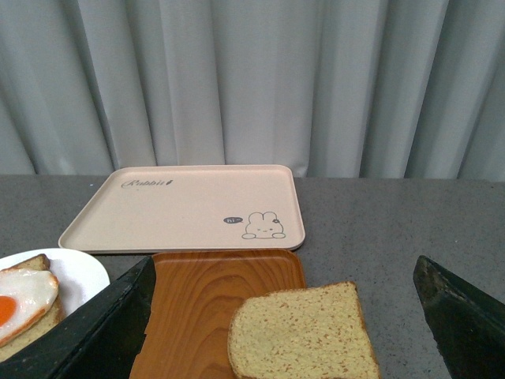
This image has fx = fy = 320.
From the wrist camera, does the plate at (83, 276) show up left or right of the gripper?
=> Left
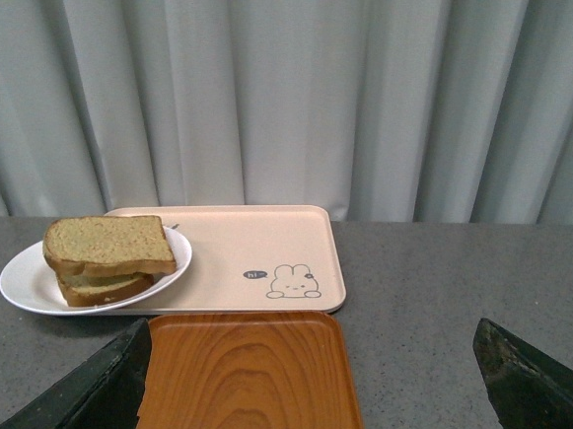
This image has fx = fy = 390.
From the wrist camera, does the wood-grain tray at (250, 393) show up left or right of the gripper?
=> Left
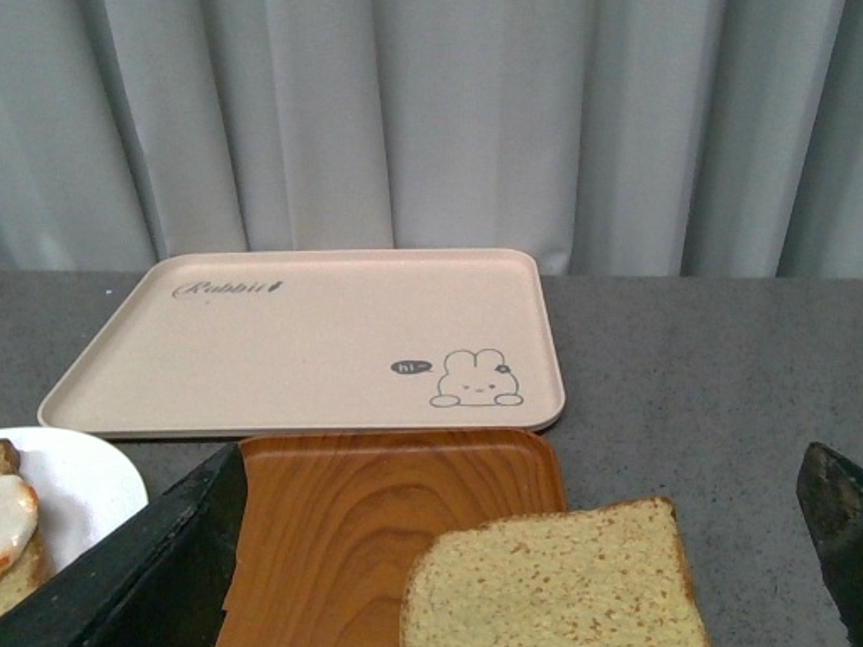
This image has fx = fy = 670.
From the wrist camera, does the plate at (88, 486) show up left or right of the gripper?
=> Left
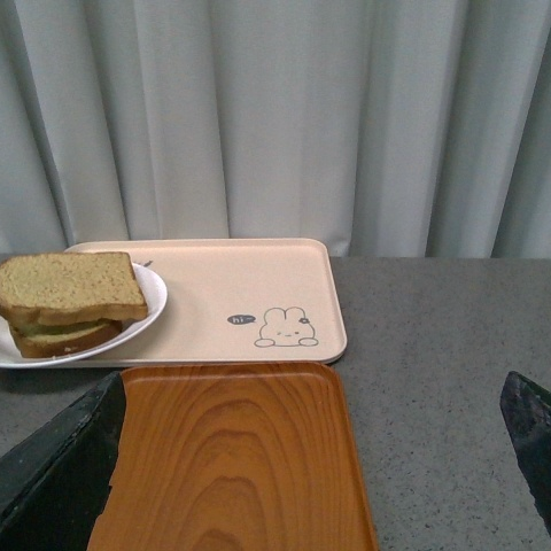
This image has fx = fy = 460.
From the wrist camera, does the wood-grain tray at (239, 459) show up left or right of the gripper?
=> Left
